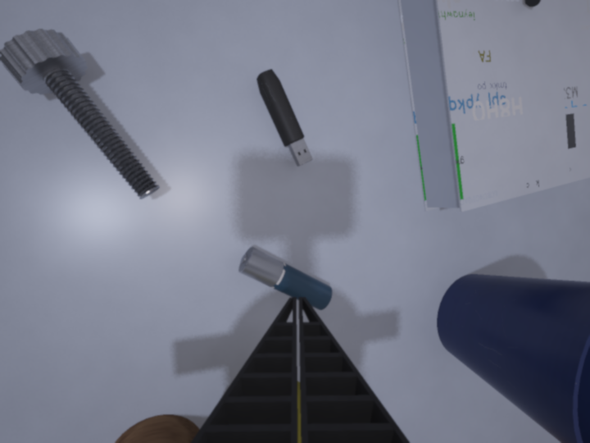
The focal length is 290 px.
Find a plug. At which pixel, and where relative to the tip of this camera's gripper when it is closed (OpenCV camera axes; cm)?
(283, 116), offset (-0.7, -8.6, 1.8)

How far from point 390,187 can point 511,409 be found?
8.24 inches

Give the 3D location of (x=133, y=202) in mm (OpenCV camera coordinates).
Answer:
(-74, -9, 132)

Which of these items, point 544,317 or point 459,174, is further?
point 459,174

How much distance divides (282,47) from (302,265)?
0.384ft

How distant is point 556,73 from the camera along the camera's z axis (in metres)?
0.18

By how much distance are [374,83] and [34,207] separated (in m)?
0.18

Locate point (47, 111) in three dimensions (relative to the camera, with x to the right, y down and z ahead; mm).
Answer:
(-103, -45, 120)

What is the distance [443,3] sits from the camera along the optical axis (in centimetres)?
15.2

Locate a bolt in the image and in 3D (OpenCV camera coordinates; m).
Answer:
(56,70), at (-0.088, -0.056, 0.107)

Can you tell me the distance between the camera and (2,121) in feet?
0.38

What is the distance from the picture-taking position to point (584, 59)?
0.19 metres

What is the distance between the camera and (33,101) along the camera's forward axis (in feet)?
0.39

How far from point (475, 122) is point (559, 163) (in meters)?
0.08

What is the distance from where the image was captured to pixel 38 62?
9.9 cm

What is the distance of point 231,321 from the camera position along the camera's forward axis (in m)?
0.15

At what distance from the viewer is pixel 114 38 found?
126mm

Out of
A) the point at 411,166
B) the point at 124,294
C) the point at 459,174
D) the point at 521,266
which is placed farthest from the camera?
the point at 521,266

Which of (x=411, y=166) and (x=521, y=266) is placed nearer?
(x=411, y=166)

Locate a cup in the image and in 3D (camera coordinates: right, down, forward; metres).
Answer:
(525, 344), at (0.110, 0.059, 0.138)

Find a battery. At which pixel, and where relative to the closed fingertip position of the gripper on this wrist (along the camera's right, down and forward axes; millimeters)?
[284, 278], offset (-6, -6, 20)
